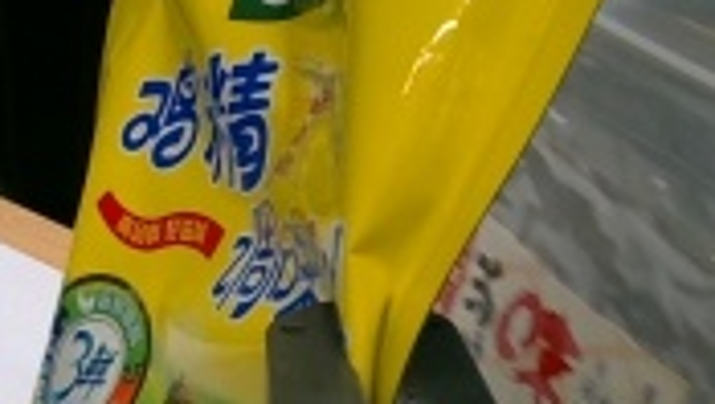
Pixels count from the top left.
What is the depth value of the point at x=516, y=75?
About 9.1 centimeters.
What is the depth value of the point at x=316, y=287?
About 11.3 centimeters.
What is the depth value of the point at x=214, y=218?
About 13.8 centimeters.
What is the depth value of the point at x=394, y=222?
About 9.1 centimeters.
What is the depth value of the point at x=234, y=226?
About 13.4 centimeters.
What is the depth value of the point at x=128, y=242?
About 15.1 centimeters.
